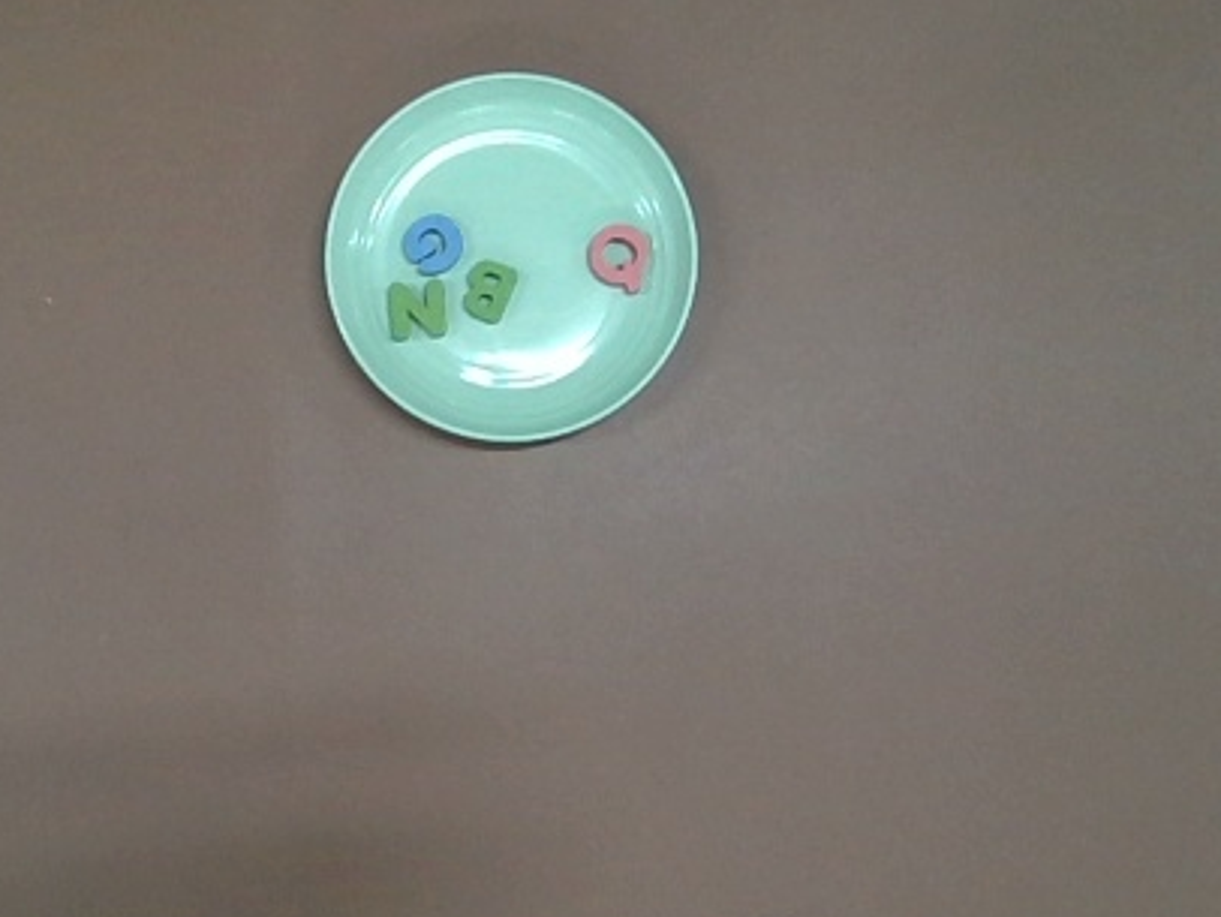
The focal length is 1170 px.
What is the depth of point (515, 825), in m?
0.631
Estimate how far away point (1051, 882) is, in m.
0.624
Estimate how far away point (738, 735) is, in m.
0.630
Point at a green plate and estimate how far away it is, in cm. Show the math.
Position in the image: (476, 314)
Edge pixels: (326, 258), (696, 258)
Size in pixels = 696 - 326 = 370 px
True size ~ 19.6 cm
Distance from the camera = focal length * true size / size in pixels = 1170 * 19.6 / 370 = 62.0 cm
